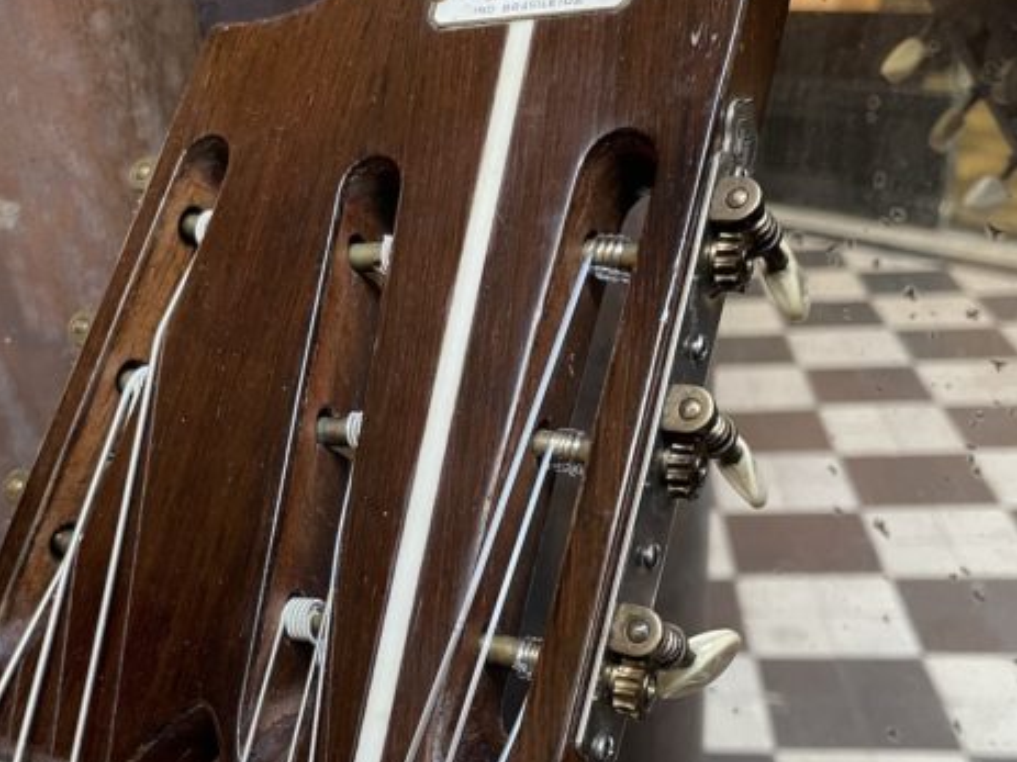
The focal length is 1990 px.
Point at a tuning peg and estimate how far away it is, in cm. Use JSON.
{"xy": [752, 247], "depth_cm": 29.7}
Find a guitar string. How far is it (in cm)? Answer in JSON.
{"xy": [416, 747], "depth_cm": 32.2}
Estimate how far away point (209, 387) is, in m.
0.357
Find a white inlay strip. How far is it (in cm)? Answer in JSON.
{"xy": [433, 455], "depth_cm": 32.5}
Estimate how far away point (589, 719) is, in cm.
30.3
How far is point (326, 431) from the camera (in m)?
0.344
